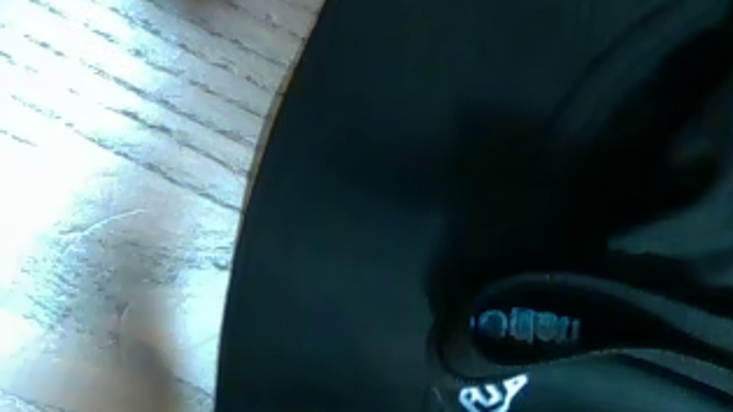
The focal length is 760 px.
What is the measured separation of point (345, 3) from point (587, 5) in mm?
50

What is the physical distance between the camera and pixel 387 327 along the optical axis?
199mm

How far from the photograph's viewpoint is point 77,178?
171 millimetres

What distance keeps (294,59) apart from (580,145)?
6.8 centimetres

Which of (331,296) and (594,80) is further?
(331,296)

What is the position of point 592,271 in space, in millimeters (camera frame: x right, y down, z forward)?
(51, 15, 169)

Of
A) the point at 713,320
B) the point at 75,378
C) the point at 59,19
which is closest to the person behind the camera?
the point at 59,19

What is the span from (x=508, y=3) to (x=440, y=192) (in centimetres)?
4.7

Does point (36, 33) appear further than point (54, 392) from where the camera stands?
No

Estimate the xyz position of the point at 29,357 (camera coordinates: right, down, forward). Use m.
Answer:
(-0.086, 0.039, 0.196)

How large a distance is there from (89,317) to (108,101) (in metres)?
0.06

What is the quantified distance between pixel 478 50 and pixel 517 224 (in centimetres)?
4.4

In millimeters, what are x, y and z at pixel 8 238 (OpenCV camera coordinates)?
(-83, 7, 177)

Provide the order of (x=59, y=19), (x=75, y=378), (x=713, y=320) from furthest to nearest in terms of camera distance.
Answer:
1. (x=75, y=378)
2. (x=713, y=320)
3. (x=59, y=19)

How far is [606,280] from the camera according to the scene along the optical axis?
168 millimetres

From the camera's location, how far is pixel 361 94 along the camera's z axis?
0.17 m

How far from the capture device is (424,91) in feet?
0.55

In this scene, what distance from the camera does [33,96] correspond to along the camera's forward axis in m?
0.16

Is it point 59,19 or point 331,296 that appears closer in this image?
point 59,19

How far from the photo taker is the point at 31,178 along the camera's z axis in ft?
0.56

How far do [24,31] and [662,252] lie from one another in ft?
0.47

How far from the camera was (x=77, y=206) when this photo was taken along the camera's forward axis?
0.17m

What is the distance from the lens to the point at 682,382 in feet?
0.62
